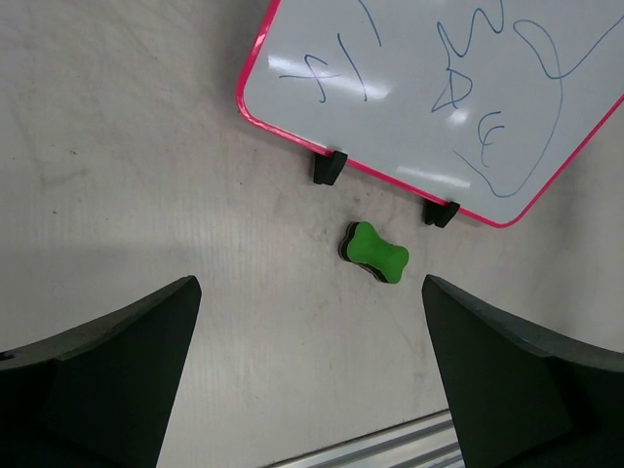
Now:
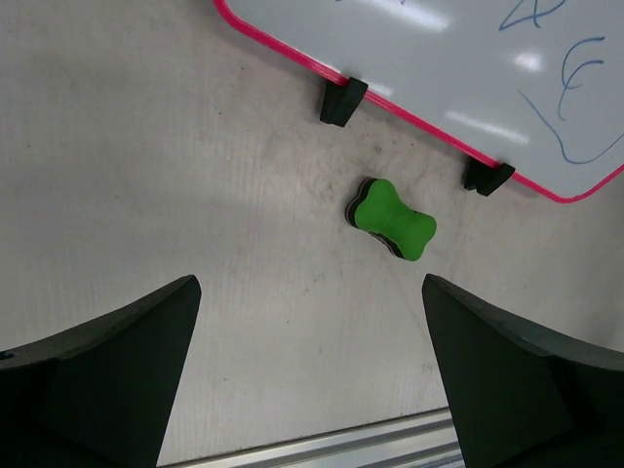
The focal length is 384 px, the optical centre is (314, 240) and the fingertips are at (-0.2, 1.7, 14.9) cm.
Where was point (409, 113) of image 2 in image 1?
[377, 171]
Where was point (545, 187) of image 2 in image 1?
[485, 217]
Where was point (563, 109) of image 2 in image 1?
[485, 159]
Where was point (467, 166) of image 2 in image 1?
[424, 207]
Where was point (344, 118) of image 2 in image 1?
[332, 179]
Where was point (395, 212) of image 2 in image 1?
[376, 246]
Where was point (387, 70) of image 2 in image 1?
[359, 143]
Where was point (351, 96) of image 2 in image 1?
[336, 163]
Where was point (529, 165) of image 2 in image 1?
[469, 201]
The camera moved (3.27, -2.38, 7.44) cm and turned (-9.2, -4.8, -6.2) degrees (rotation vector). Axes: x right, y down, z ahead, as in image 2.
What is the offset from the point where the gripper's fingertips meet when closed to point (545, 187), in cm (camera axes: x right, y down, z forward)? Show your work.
Same point in image 1: (485, 217)
Lens distortion: small
Without the rotation = (485, 217) rotated by (9.2, 4.8, 6.2) degrees = (534, 174)
Shift in y = 174 - 187 = -13 px
Pixels from centre = 174 - 240 = -66 px
Depth = (focal length × move down - pixels from centre × move ahead) / shift = (384 × (-2.38) - (-66) × 7.44) / (-13) = (-913.92 - (-491.04)) / (-13) = -422.88 / (-13) = 32.5 cm
Right of the camera ≈ 19.8 cm
Down from the camera ≈ -4.5 cm
Offset = (right, down, depth) - fingertips = (19.8, -4.5, 32.5) - (-0.2, 1.7, 14.9) = (20.0, -6.2, 17.6) cm
If I closed now, would that point be between the fingertips? no
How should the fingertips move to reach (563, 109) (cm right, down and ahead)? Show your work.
Same point in image 1: (485, 159)
Lens distortion: small
Without the rotation = (485, 159) rotated by (9.2, 4.8, 6.2) degrees = (546, 110)
Shift in x = 546 - 563 = -17 px
Pixels from centre = 546 - 314 = 232 px
Depth = (focal length × move right - pixels from centre × move ahead) / shift = (384 × 3.27 - 232 × 7.44) / (-17) = (1255.68 - 1726.08) / (-17) = -470.4 / (-17) = 27.7 cm
Right of the camera ≈ 18.3 cm
Down from the camera ≈ -9.5 cm
Offset = (right, down, depth) - fingertips = (18.3, -9.5, 27.7) - (-0.2, 1.7, 14.9) = (18.5, -11.2, 12.8) cm
If I closed now, would that point be between the fingertips? no
